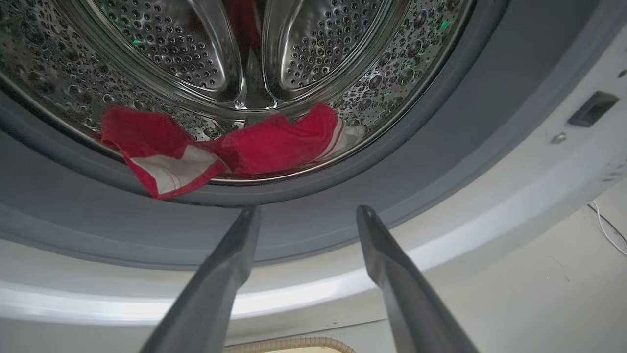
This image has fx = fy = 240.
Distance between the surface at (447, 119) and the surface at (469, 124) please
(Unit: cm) 1.2 cm
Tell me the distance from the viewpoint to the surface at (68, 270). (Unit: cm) 13.7 cm
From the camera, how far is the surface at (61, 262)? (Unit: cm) 13.0 cm
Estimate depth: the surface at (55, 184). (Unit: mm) 112 mm
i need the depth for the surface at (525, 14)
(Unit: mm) 97 mm
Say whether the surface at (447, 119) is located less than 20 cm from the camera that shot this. yes
